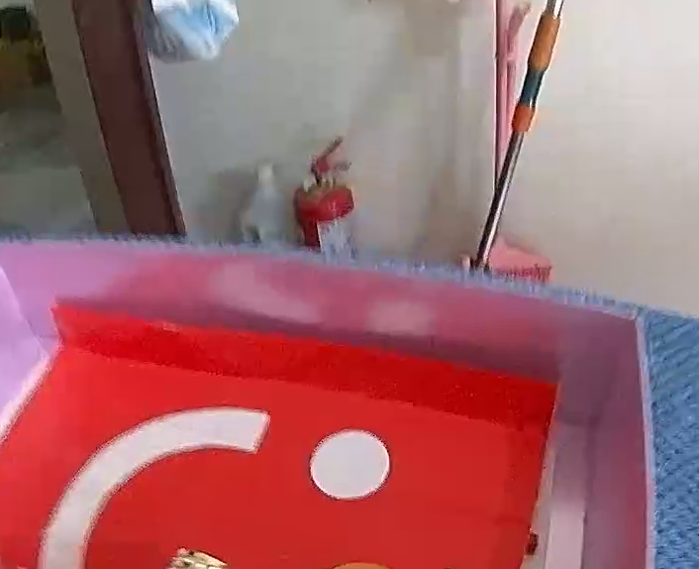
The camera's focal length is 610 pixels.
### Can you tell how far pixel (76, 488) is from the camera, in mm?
That's 236 mm.

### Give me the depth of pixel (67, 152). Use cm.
Approximately 253.8 cm.

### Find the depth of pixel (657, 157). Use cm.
That's 101.4 cm.

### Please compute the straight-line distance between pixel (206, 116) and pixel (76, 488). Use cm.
Best guess: 120.8 cm.

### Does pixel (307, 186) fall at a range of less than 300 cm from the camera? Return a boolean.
True

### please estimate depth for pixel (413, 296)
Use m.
Close to 0.231 m.

